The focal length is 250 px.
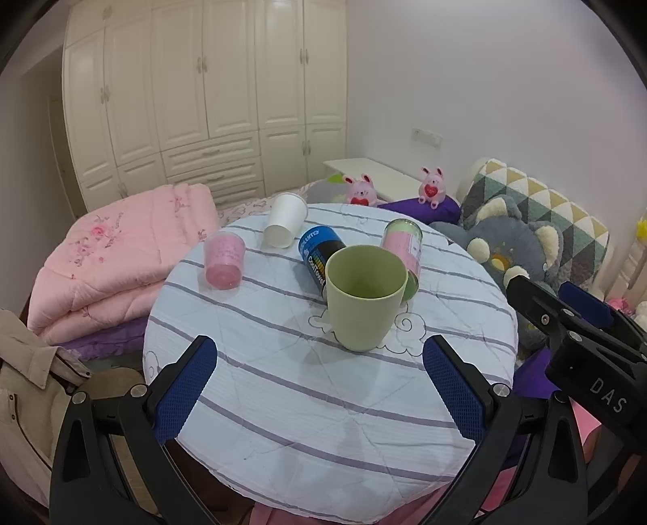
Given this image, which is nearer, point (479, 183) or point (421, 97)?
point (479, 183)

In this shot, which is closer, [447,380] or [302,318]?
[447,380]

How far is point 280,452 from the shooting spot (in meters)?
0.175

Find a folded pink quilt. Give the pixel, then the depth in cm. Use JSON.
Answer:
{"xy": [113, 259], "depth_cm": 66.4}

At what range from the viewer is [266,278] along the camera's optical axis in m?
0.368

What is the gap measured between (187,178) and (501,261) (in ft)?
6.604

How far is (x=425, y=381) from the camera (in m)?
0.229

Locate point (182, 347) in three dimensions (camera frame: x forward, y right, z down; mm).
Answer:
(263, -167, 101)

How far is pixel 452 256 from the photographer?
0.408m

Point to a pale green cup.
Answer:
(366, 297)

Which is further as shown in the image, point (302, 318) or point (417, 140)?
point (417, 140)

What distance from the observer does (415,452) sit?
0.544ft

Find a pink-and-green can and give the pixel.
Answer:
[404,253]

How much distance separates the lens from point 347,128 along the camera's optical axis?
195.5 cm

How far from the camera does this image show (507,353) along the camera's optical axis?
0.798 ft

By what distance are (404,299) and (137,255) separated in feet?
2.784

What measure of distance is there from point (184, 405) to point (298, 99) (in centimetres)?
210.8

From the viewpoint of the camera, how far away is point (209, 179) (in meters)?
1.747

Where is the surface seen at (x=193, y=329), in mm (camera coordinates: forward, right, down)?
(288, -163, 83)

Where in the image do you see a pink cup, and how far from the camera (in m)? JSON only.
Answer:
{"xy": [225, 261], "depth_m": 0.328}

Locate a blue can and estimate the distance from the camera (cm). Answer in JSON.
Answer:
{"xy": [318, 253], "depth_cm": 33.2}

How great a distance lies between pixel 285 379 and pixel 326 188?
124.0 centimetres

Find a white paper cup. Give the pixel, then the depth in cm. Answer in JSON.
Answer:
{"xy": [285, 220], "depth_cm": 41.0}
